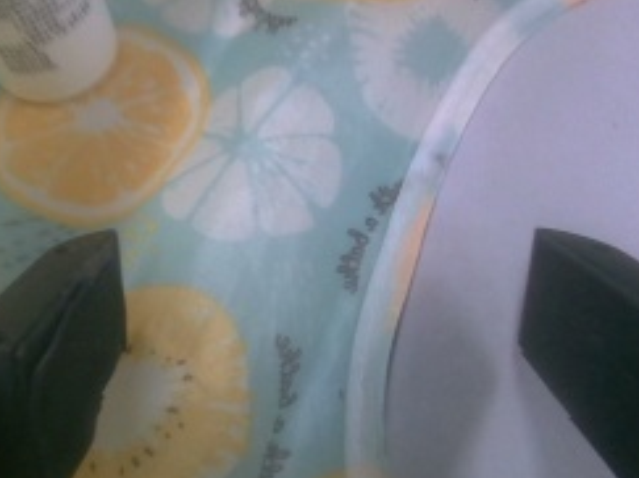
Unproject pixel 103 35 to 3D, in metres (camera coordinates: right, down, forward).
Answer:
(-0.048, -0.046, 0.123)

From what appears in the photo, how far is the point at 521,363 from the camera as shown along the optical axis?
0.380 feet

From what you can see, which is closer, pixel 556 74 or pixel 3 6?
pixel 3 6

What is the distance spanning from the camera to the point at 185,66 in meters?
0.133

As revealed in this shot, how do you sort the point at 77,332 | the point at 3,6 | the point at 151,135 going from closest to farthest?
1. the point at 77,332
2. the point at 3,6
3. the point at 151,135

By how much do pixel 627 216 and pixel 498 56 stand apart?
4.6 centimetres

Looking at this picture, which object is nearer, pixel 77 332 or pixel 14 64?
pixel 77 332

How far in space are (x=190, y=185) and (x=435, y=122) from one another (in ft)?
0.181

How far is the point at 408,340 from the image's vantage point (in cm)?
11.4

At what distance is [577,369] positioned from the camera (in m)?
0.087

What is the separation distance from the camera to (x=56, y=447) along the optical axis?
0.068m

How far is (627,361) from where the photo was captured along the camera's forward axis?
7.7 centimetres

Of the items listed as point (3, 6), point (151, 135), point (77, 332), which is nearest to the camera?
point (77, 332)

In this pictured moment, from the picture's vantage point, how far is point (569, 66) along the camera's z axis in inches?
5.58

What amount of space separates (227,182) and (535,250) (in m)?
0.060

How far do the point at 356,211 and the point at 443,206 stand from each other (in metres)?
0.021

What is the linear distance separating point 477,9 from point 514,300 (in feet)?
0.232

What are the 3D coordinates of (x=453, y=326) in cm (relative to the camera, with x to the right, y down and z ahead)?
(2.6, 1.7, 11.6)

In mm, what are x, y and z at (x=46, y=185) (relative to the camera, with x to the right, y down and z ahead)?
(-58, -11, 116)

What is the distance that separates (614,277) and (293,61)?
0.083 m

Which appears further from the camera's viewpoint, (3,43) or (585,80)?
(585,80)

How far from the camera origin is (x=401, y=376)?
11.1cm

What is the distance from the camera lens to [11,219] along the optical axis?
0.371 feet
